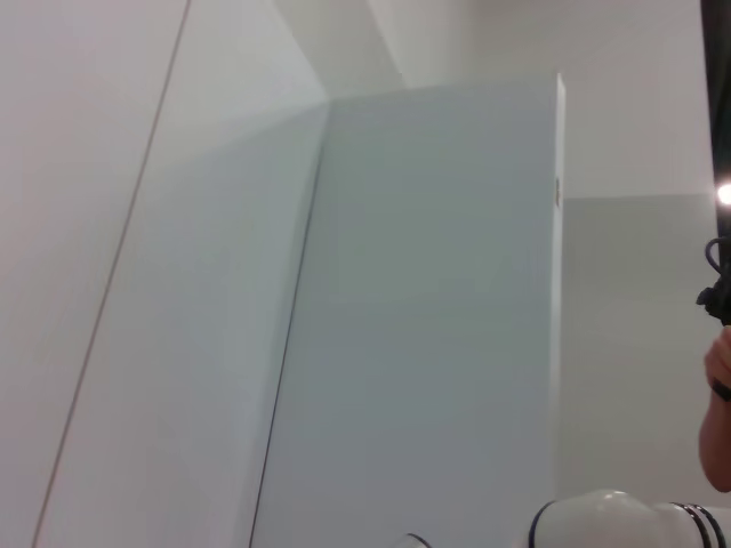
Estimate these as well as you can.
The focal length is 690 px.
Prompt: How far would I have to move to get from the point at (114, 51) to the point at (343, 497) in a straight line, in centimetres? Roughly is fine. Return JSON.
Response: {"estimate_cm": 58}

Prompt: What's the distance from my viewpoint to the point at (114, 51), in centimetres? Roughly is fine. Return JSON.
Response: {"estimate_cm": 69}

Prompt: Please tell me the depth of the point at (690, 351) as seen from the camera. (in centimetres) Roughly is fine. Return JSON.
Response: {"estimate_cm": 174}

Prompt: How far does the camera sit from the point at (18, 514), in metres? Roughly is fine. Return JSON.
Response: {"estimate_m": 0.57}

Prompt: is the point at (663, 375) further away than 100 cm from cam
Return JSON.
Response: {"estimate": true}

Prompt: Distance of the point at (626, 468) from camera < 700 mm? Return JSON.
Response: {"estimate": false}

